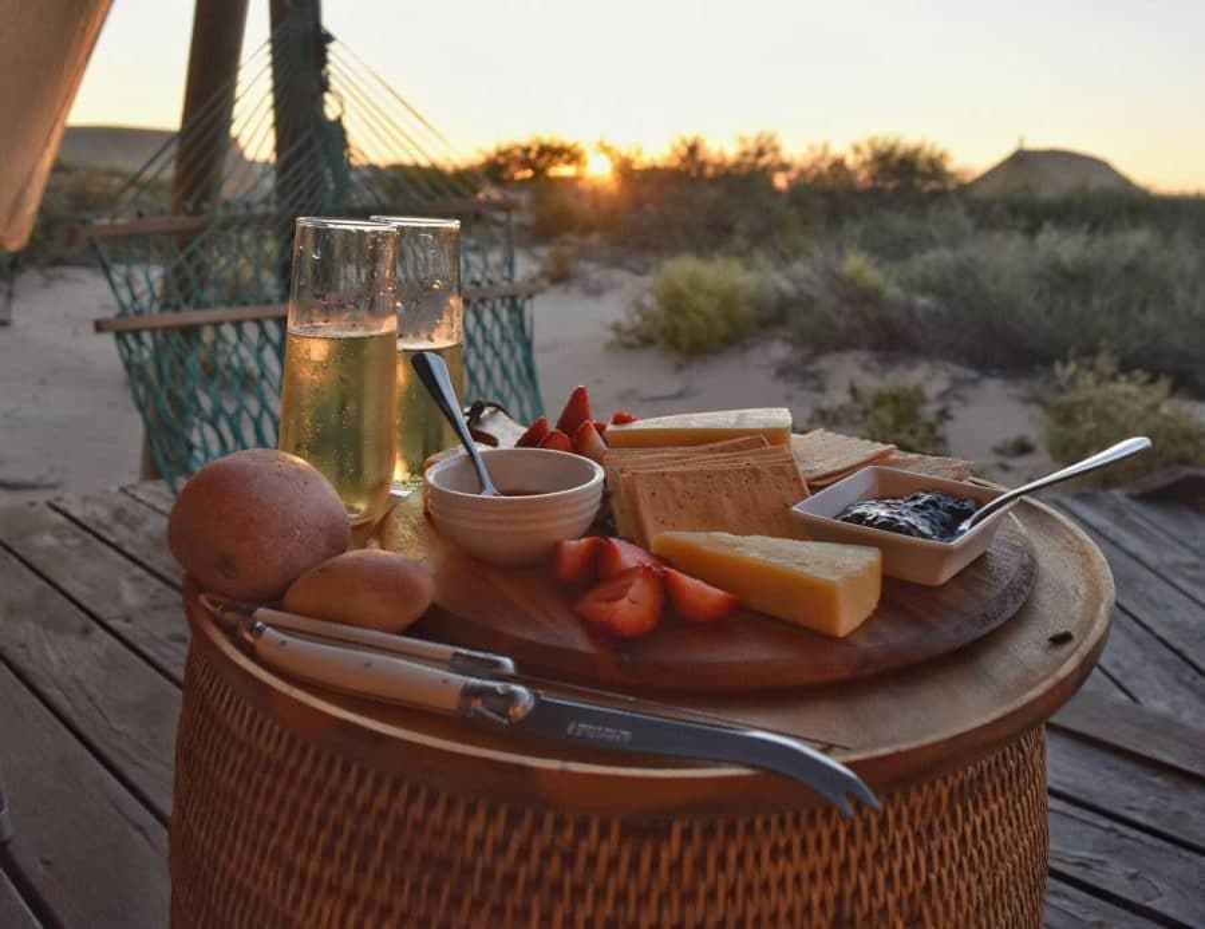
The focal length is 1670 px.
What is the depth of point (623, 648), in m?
0.62
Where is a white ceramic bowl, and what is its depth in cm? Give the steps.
Pixel: (893, 544)
Opposite edges: (794, 506), (990, 541)
Apparent size = √((990 - 794)² + (541 - 506)²) = 199 px
True size ≈ 8.1 cm
Distance from the camera = focal length · true size / apparent size = 1670 · 8.1 / 199 = 68.0 cm
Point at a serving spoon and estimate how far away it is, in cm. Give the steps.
Pixel: (1057, 478)
Opposite edges: (959, 524), (1146, 438)
Apparent size = √((1146 - 959)² + (524 - 438)²) = 206 px
True size ≈ 8.6 cm
Distance from the camera = focal length · true size / apparent size = 1670 · 8.6 / 206 = 69.7 cm
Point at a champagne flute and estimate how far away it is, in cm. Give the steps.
Pixel: (343, 359)
Opposite edges: (338, 220), (354, 522)
Apparent size = √((354 - 338)² + (522 - 220)²) = 302 px
True size ≈ 13.4 cm
Distance from the camera = focal length · true size / apparent size = 1670 · 13.4 / 302 = 74.1 cm
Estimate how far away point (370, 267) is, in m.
0.72
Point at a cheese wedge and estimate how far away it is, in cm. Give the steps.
Pixel: (783, 574)
Opposite edges: (652, 545), (877, 599)
Apparent size = √((877 - 652)² + (599 - 545)²) = 231 px
True size ≈ 8.9 cm
Distance from the camera = focal length · true size / apparent size = 1670 · 8.9 / 231 = 64.3 cm
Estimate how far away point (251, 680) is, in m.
0.60
